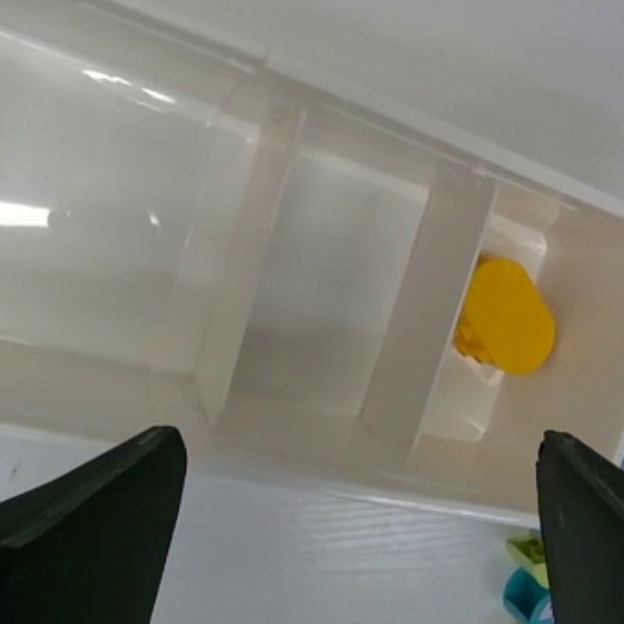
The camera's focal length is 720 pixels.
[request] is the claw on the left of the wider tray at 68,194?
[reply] no
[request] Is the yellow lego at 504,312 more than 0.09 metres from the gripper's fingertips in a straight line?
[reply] yes
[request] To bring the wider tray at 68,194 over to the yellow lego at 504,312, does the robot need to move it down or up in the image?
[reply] down
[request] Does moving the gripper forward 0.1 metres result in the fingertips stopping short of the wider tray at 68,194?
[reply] yes
